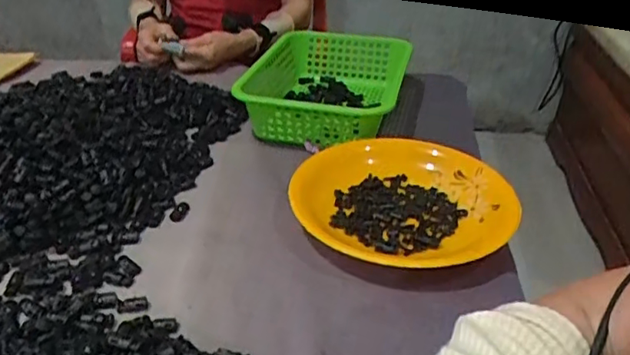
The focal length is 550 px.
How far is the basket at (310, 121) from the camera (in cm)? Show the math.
Edge pixels: (231, 86), (397, 100)
Real size ≈ 25.0 cm
Size in the image = √((397 - 231)² + (100 - 86)²) = 167 px
Depth = focal length × real size / size in the image = 550 × 25.0 / 167 = 82.3 cm
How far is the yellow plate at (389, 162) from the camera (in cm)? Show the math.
Edge pixels: (287, 190), (522, 216)
Real size ≈ 26.2 cm
Size in the image = √((522 - 287)² + (216 - 190)²) = 236 px
Depth = focal length × real size / size in the image = 550 × 26.2 / 236 = 61.1 cm
